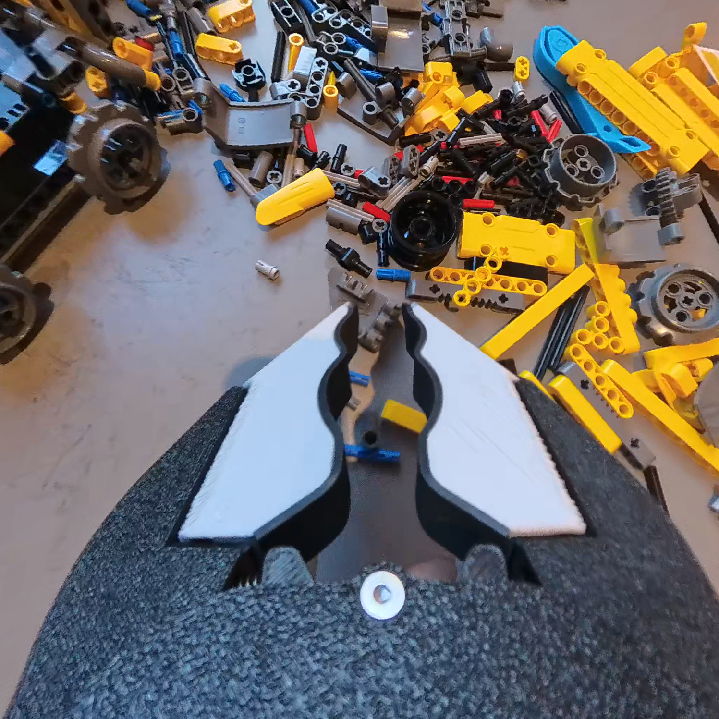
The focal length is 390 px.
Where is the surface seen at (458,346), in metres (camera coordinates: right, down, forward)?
(0.030, -0.004, 0.109)

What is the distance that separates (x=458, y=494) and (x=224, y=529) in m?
0.04

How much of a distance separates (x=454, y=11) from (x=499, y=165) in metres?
0.10

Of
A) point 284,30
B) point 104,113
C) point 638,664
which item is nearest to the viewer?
point 638,664

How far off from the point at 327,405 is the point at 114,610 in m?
0.05

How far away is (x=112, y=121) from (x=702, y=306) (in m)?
0.26

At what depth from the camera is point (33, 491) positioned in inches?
6.25

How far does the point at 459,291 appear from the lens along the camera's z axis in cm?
16.9

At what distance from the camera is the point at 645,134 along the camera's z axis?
183mm

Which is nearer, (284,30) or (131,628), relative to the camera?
(131,628)

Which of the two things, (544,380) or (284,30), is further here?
(284,30)

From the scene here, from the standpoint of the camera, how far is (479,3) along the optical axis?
0.21 m

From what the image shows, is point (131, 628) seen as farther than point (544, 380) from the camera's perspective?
No

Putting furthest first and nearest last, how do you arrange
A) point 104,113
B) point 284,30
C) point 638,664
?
point 284,30 → point 104,113 → point 638,664

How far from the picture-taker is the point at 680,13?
0.736 feet

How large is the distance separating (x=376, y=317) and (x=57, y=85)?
15.0cm

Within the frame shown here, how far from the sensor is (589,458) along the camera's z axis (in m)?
0.07

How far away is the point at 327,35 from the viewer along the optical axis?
19.9 centimetres

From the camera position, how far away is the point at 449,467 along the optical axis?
0.243 feet

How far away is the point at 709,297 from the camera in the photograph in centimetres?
16.7

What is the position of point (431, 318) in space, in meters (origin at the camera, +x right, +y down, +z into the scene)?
(0.024, -0.013, 0.123)

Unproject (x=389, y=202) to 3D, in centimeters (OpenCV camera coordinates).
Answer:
(1.6, -7.6, 18.5)

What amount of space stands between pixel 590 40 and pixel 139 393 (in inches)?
12.26
